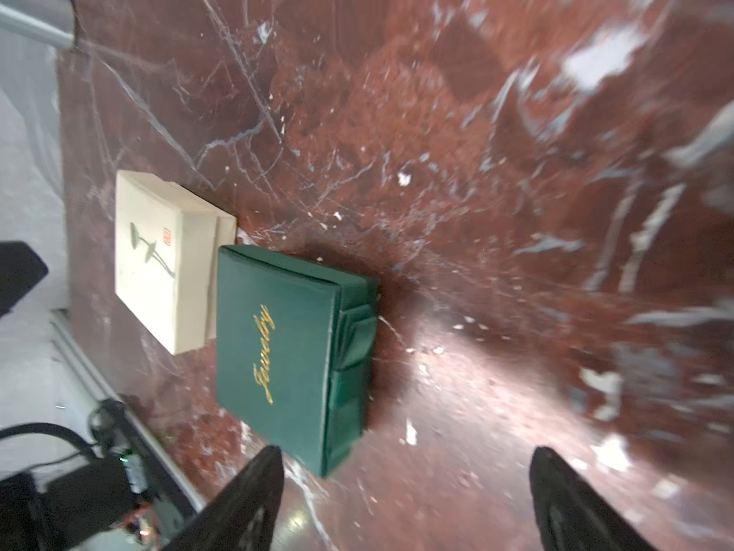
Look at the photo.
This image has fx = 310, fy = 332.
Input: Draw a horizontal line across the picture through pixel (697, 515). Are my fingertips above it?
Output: yes
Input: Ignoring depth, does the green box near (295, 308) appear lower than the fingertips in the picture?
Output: no
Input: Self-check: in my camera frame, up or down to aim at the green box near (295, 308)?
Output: up
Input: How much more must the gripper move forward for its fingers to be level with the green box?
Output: about 5.3 cm
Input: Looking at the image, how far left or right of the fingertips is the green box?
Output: 4.8 cm left
